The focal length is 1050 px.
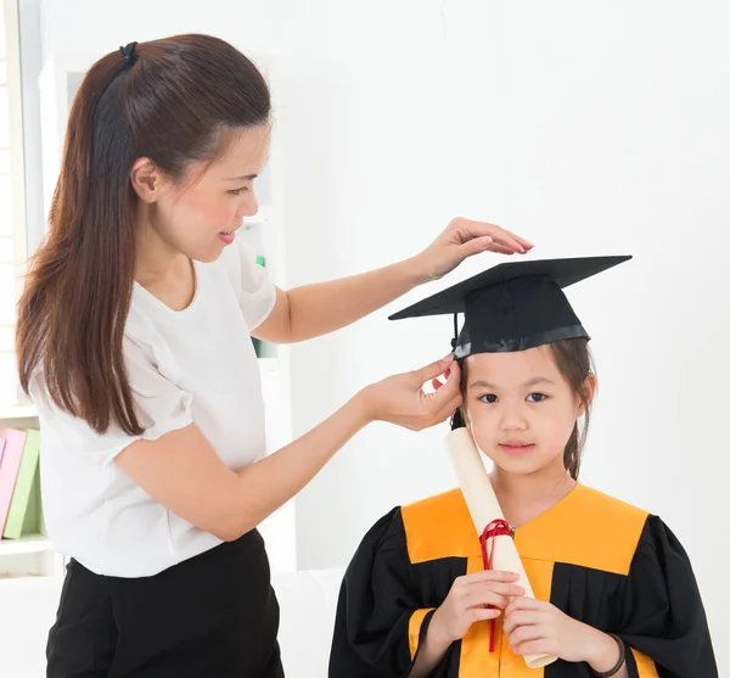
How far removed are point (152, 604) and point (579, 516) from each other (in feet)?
1.90

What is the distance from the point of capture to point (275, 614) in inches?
62.8

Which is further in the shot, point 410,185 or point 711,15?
point 410,185

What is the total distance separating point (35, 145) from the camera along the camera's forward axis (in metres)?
3.58

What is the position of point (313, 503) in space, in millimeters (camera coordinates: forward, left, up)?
(3441, 169, -536)

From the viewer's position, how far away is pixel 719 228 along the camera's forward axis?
1.52 metres

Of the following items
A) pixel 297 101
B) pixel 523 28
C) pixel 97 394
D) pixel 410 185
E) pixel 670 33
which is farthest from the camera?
pixel 297 101

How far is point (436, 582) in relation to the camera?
56.8 inches

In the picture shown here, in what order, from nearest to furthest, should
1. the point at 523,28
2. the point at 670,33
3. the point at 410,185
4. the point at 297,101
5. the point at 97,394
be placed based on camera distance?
the point at 97,394 < the point at 670,33 < the point at 523,28 < the point at 410,185 < the point at 297,101

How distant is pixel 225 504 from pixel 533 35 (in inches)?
44.2

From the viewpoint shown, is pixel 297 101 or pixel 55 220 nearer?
pixel 55 220

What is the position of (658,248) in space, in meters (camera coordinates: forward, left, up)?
(1.66, -0.46, 0.14)

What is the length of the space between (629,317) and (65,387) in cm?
94

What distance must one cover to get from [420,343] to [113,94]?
142 centimetres

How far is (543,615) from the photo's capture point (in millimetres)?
1262

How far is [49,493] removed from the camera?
1411mm

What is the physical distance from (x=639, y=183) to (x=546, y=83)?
36 cm

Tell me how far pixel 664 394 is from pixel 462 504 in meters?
0.43

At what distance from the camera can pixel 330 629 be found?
6.81 ft

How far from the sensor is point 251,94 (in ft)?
4.41

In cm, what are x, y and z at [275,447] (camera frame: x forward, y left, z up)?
(331, 28, -34)

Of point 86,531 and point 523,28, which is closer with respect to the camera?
point 86,531

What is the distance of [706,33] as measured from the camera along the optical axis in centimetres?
151
